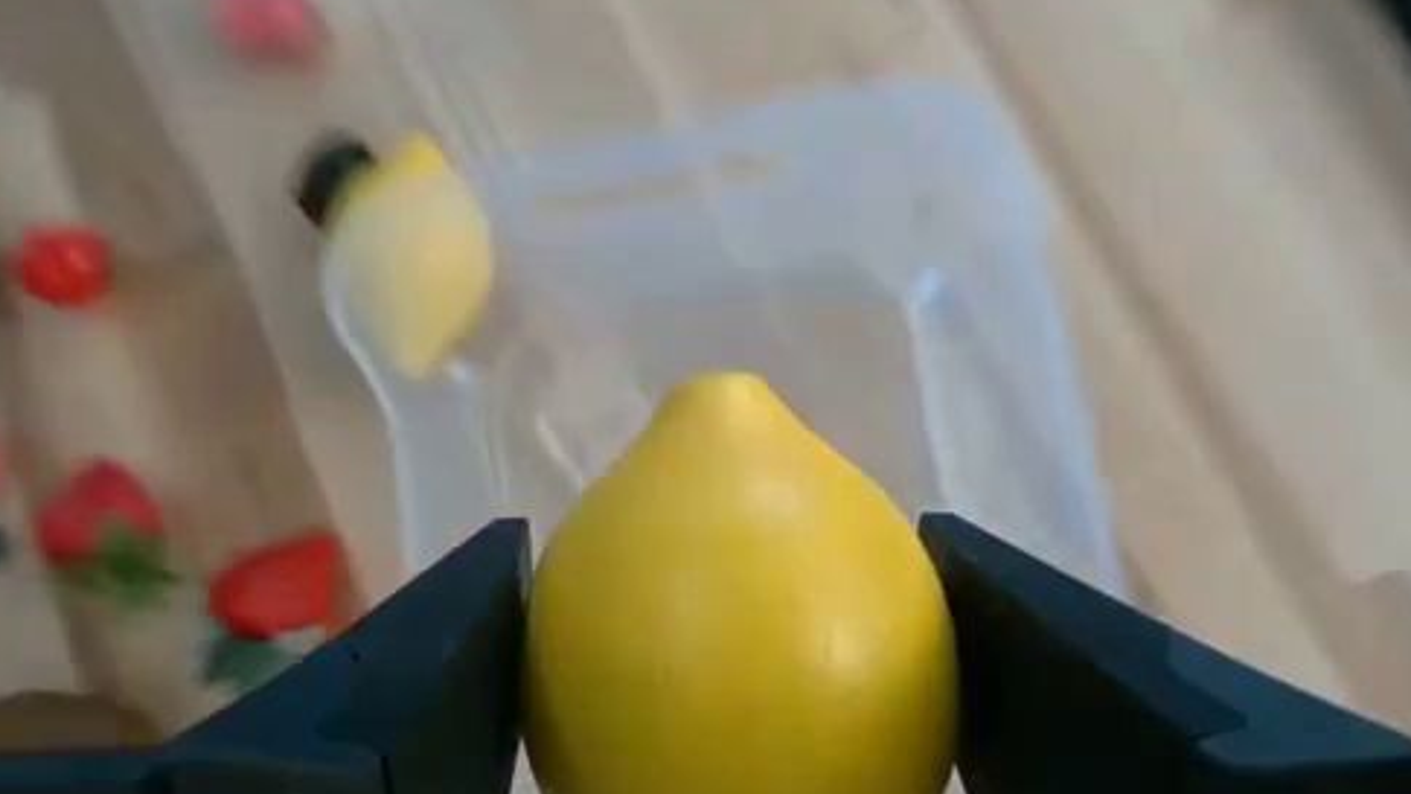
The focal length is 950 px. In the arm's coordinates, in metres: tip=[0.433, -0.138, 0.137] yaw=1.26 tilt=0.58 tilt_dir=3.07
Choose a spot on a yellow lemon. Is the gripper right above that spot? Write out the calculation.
Yellow lemon: at (737, 635)
Going straight down, the gripper lands at: (737, 556)
Error right in the picture ≈ 0.001 m
Error up in the picture ≈ -0.008 m
Picture right, in the arm's axes = (cos(yaw), sin(yaw)) = (cos(1.26), sin(1.26)) = (0.306, 0.952)
Picture up, in the arm's axes = (-sin(yaw), cos(yaw)) = (-0.952, 0.306)
Move = error right · picture right + error up · picture up = 0.001 · (0.306, 0.952) + (-0.008) · (-0.952, 0.306) = (0.008, -0.001) m
Target = tip + move = (0.433, -0.138) + (0.008, -0.001) = (0.441, -0.139) m
Distance to move = √(0.008² + (-0.001)²) = 0.008 m
Lined up (within 0.02 m)? 0.008 < 0.02, so yes
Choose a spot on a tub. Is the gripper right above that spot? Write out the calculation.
Tub: at (976, 370)
Going straight down, the gripper lands at: (737, 556)
Error right in the picture ≈ 0.057 m
Error up in the picture ≈ 0.053 m
Picture right, in the arm's axes = (cos(yaw), sin(yaw)) = (cos(1.26), sin(1.26)) = (0.306, 0.952)
Picture up, in the arm's axes = (-sin(yaw), cos(yaw)) = (-0.952, 0.306)
Move = error right · picture right + error up · picture up = 0.057 · (0.306, 0.952) + 0.053 · (-0.952, 0.306) = (-0.033, 0.070) m
Target = tip + move = (0.433, -0.138) + (-0.033, 0.070) = (0.400, -0.068) m
Distance to move = √((-0.033)² + 0.070²) = 0.077 m
Lined up (within 0.02 m)? 0.077 ≥ 0.02, so no
